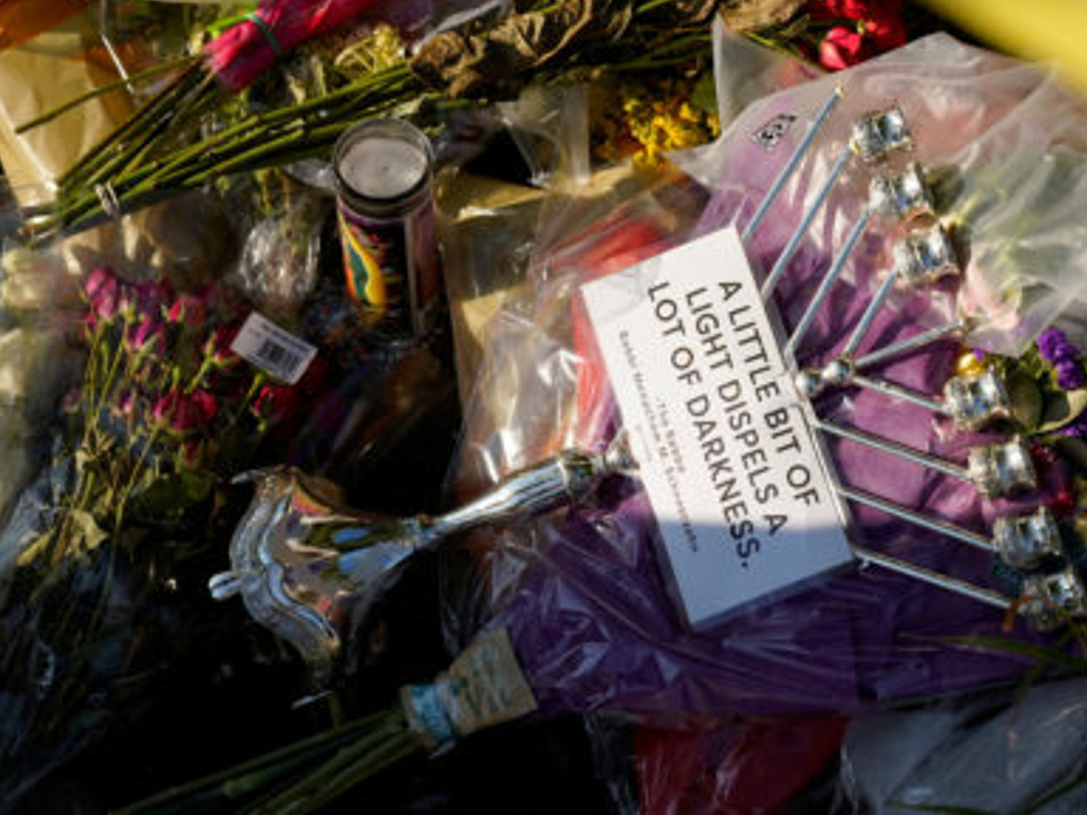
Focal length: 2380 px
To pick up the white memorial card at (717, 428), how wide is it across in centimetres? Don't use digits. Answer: Nine centimetres.
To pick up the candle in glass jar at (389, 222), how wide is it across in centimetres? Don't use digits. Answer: Five centimetres.
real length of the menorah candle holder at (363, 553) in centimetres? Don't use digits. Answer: Forty-three centimetres.
